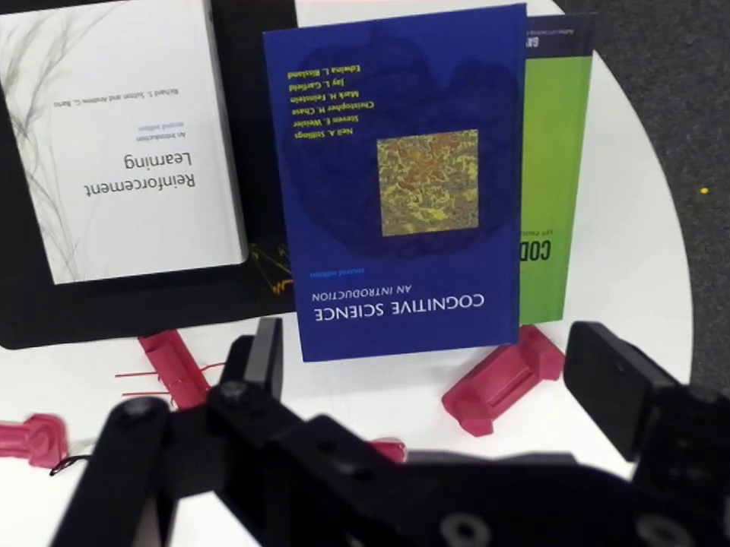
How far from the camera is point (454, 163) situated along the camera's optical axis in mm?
402

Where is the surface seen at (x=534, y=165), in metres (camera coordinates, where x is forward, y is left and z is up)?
(0.444, -0.139, 0.090)

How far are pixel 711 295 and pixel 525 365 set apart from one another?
110.9 centimetres

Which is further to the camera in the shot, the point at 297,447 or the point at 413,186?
the point at 413,186

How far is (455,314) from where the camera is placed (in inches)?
17.30

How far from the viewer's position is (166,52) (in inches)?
17.06

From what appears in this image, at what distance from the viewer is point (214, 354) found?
564mm

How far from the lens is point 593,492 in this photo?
0.084 meters

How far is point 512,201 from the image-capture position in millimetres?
416

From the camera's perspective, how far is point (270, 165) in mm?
510

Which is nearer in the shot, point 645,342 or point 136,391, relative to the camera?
point 136,391

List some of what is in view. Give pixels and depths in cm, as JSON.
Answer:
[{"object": "green book", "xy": [552, 167], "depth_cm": 44.7}, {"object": "blue book", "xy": [404, 182], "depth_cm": 40.3}, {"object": "white book", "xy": [122, 144], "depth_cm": 45.1}]

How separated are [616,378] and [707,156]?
1.434 m

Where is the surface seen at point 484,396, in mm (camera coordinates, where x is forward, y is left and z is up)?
(604, -134, -140)

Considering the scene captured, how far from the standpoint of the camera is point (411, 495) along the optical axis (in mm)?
80

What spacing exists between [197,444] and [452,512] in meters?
0.055

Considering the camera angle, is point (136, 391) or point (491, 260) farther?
point (136, 391)

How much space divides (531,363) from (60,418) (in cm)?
54.1
